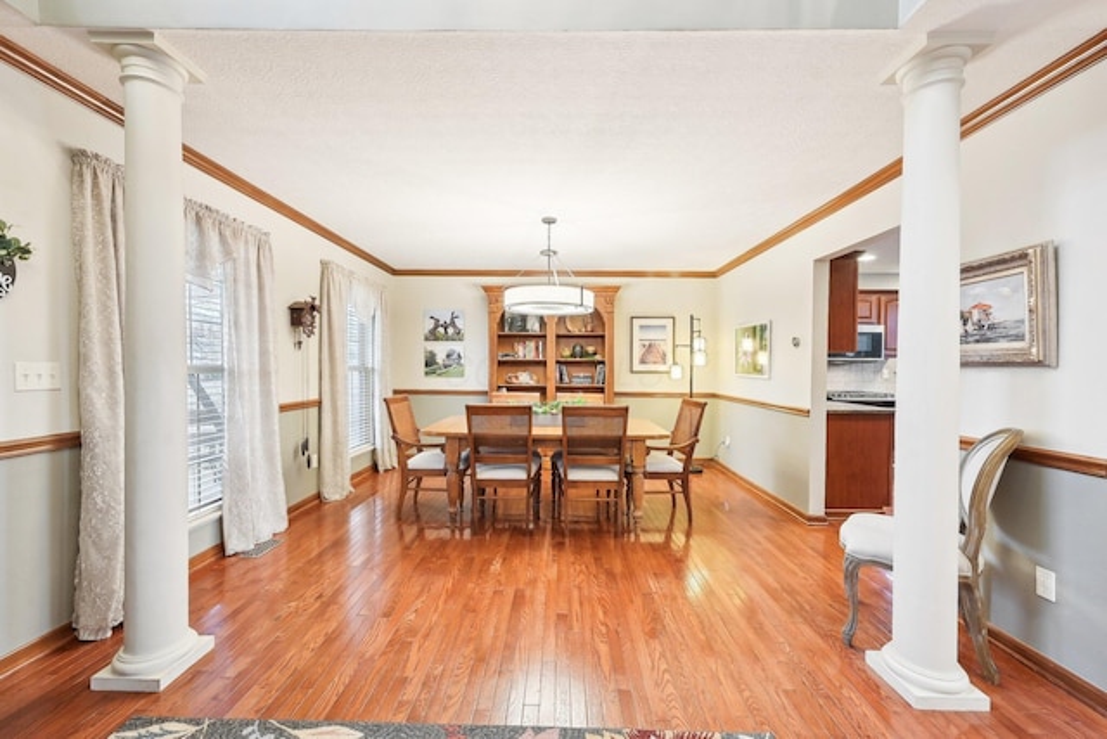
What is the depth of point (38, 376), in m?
2.047
